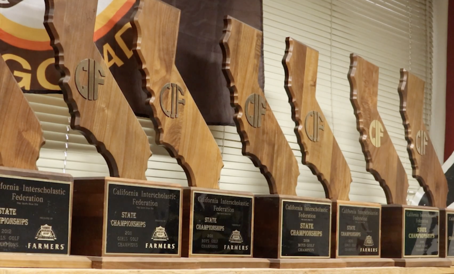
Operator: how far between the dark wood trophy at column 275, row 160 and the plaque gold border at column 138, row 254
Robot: Roughly 0.43 metres.
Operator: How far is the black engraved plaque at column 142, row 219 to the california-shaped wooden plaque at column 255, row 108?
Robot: Roughly 0.39 metres.
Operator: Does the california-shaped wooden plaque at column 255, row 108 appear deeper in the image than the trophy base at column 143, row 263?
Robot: Yes.
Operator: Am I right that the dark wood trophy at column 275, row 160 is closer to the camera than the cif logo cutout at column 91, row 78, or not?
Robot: No.
